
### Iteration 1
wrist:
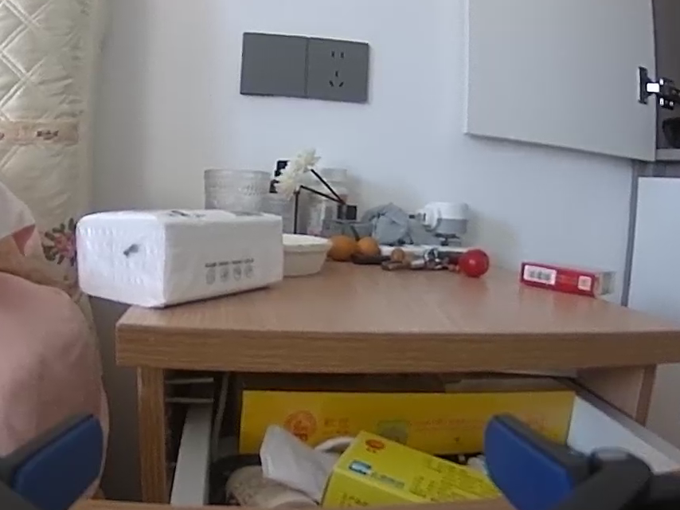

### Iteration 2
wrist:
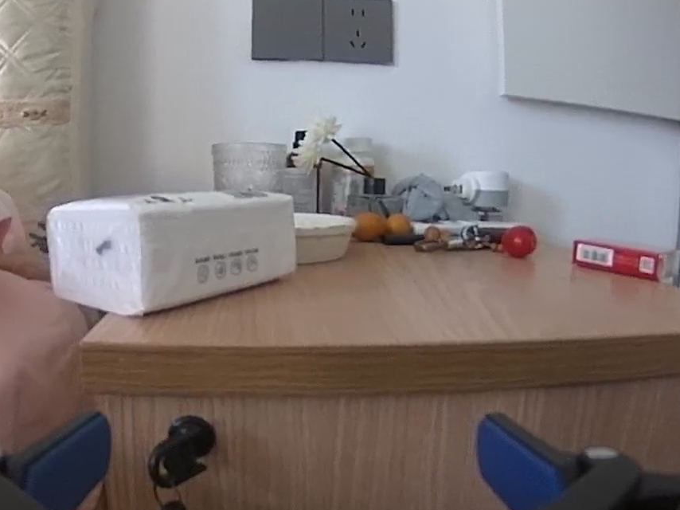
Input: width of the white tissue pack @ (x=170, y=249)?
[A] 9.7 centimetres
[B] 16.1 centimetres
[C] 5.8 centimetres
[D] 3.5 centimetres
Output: [C] 5.8 centimetres
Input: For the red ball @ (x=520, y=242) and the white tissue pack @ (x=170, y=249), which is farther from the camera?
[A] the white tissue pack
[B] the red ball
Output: [B] the red ball
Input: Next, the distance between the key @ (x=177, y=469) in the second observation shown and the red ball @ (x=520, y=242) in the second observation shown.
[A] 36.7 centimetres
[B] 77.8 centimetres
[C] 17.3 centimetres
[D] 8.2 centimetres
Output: [A] 36.7 centimetres
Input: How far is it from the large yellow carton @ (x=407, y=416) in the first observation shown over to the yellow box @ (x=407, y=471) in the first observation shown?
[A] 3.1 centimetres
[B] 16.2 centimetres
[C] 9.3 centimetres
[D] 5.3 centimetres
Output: [C] 9.3 centimetres
